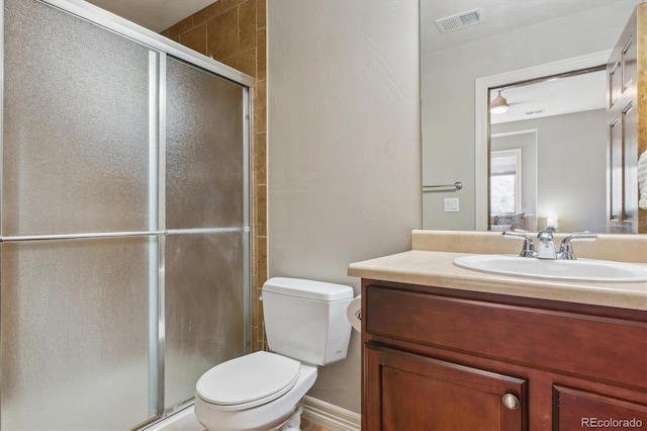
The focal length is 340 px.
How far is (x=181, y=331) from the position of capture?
5.58 feet

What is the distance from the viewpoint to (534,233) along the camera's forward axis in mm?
1269

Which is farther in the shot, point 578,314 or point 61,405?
point 61,405

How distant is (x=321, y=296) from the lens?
1.51 meters

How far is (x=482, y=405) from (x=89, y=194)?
1497 mm

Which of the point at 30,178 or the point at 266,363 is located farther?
the point at 266,363

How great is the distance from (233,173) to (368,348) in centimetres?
132

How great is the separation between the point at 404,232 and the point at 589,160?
2.31 ft

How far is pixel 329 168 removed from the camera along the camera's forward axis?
5.67 feet

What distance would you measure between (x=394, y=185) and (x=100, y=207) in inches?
48.4

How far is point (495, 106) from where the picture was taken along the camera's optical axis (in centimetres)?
136

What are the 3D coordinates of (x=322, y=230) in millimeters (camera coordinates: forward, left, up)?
(1754, 3, -75)

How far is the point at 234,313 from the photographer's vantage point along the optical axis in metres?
1.96

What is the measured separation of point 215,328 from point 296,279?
55cm

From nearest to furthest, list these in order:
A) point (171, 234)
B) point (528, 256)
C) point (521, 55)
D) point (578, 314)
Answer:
1. point (578, 314)
2. point (528, 256)
3. point (521, 55)
4. point (171, 234)

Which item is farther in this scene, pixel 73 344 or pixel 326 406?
pixel 326 406

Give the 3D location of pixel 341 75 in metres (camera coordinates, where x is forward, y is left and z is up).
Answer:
(1.68, -0.09, 0.68)

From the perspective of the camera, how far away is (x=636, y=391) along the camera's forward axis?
0.66 meters

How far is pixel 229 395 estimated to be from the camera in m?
1.24

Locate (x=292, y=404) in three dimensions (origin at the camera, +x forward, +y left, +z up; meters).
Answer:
(1.37, 0.12, -0.75)

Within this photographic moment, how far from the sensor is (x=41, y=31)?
1.23m

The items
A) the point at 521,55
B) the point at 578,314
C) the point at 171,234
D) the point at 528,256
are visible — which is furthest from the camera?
the point at 171,234

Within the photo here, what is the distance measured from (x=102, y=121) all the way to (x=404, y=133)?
1.25 meters
